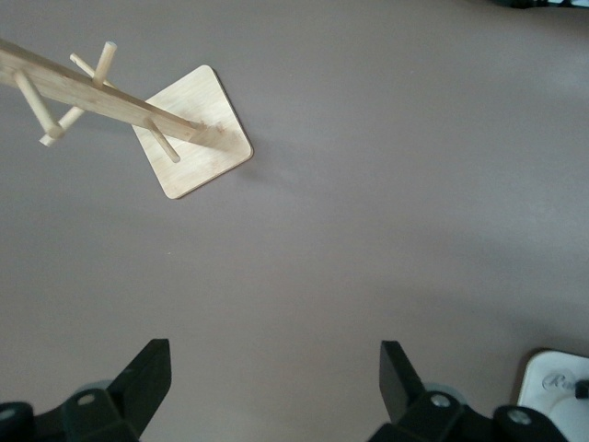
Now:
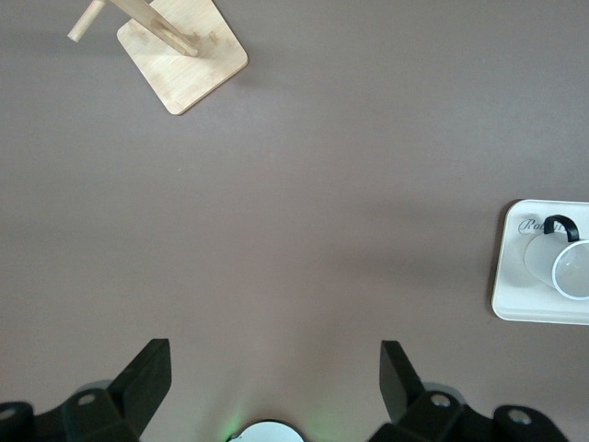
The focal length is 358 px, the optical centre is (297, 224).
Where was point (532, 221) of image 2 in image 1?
[563, 376]
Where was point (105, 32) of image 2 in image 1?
hidden
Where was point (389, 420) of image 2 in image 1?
on the gripper
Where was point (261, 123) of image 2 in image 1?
[258, 219]
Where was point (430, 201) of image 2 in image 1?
[437, 330]
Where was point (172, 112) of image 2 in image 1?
[169, 196]
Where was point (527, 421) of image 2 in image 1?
on the gripper
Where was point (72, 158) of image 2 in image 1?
[68, 227]
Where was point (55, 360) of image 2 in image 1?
hidden
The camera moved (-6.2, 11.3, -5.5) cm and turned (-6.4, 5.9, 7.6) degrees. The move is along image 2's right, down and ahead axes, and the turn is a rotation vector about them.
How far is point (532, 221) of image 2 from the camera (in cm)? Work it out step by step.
Same point in image 1: (563, 376)
Lens distortion: small
With the camera's turn undone = (563, 376) rotated by (6.4, -5.9, -7.6) degrees = (515, 292)
Shift in y = 292 - 221 = 71 px
Pixels from centre = 292 - 224 = 68 px
Depth = (focal length × move down - pixels from centre × move ahead) / shift = (358 × 11.3 - 68 × (-5.5)) / 71 = (4045.4 - (-374)) / 71 = 4419.4 / 71 = 62.2 cm
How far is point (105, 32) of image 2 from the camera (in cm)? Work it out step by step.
Same point in image 1: hidden, so can't triangulate
Estimated depth ≈ 58.9 cm
